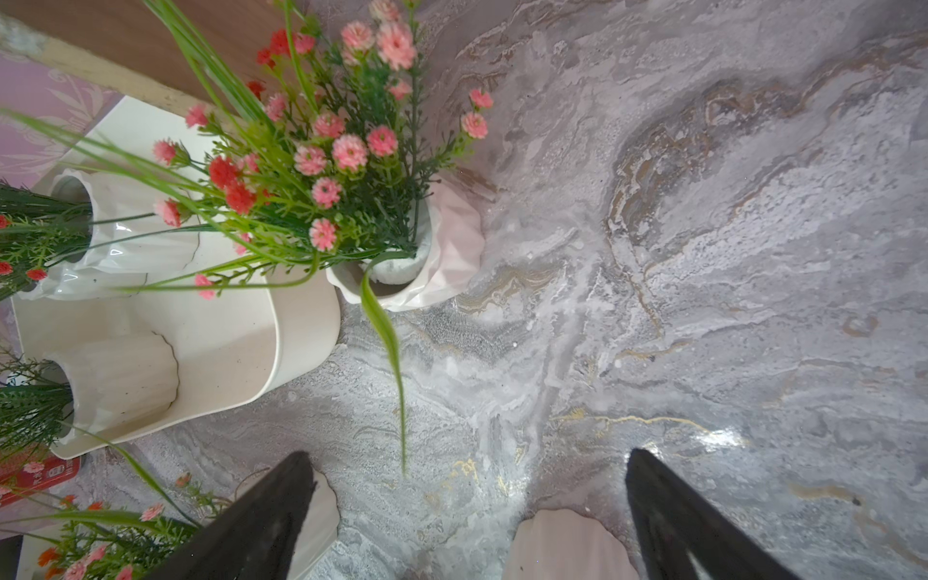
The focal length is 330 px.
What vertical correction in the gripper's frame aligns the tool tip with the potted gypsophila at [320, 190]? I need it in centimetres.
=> The up/down offset of the potted gypsophila at [320, 190] from the tool axis, in the end effector's frame, is 6.5 centimetres up.
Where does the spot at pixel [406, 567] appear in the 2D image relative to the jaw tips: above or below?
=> The spot at pixel [406, 567] appears below the jaw tips in the 2D image.
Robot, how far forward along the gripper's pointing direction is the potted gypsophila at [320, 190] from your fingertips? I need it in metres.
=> 0.050 metres more.
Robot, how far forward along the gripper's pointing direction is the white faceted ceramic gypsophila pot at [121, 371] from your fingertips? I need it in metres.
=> 0.193 metres more.
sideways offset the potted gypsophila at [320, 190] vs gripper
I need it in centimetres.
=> Best guess: 5.0 centimetres left.
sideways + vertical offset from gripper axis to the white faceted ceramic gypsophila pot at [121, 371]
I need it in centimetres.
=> In the gripper frame, pointing the fingers straight at the white faceted ceramic gypsophila pot at [121, 371] calls for a shift of 35.2 centimetres left and 13.4 centimetres down.
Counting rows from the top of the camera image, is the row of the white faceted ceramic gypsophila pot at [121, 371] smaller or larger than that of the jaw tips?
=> The row number is smaller for the white faceted ceramic gypsophila pot at [121, 371].
